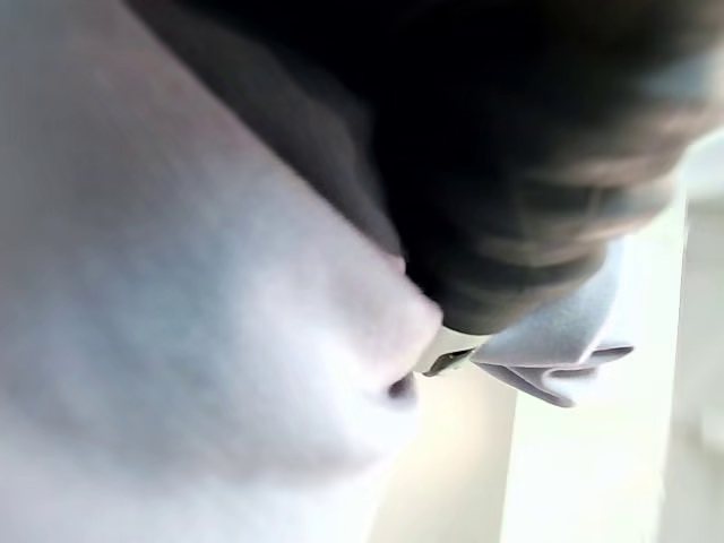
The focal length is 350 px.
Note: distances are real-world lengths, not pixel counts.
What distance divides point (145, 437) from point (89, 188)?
0.035 meters

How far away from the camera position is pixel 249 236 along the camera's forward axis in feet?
0.173

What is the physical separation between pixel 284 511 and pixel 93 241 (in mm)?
51

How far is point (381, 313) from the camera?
0.063 m

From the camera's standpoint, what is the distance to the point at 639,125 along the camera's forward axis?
4.8cm

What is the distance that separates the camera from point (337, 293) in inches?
2.32

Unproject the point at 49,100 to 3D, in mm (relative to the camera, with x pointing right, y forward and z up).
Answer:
(-41, 45, 25)

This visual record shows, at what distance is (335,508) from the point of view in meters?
0.064

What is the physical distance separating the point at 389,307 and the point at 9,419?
54 mm

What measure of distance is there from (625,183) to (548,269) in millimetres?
19

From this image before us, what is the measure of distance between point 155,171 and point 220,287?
1.8cm

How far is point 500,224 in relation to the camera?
0.199 feet

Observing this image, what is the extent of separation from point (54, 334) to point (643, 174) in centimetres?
8.7

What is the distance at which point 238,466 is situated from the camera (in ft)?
0.181

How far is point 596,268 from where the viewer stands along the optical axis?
7.3 centimetres

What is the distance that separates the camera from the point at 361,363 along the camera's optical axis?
0.061 metres

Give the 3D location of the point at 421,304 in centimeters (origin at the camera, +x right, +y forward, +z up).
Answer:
(1.0, 6.7, -0.3)

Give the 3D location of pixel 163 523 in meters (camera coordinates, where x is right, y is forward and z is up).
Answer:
(-0.030, 0.052, -0.034)
